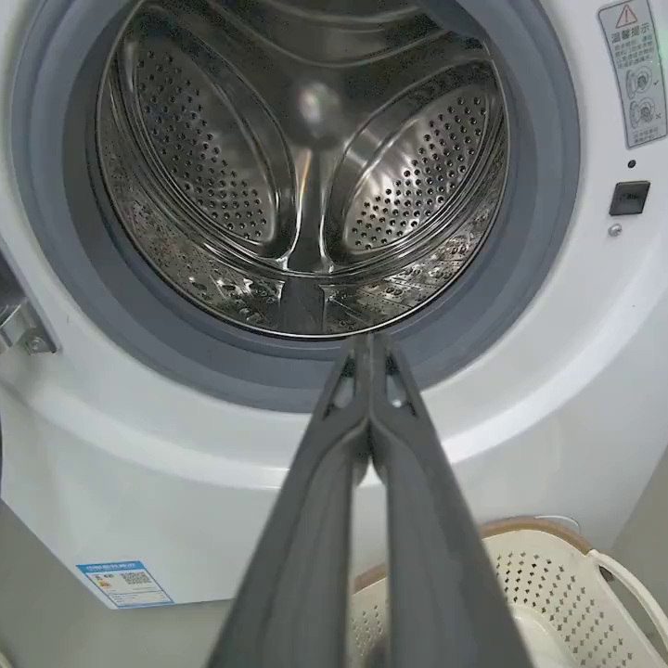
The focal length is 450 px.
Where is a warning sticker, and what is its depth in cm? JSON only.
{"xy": [642, 61], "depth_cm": 24.3}
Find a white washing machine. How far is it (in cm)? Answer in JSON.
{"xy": [147, 188], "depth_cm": 37.6}
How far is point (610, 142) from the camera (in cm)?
27.0
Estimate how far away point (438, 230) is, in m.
0.402
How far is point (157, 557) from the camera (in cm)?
46.4
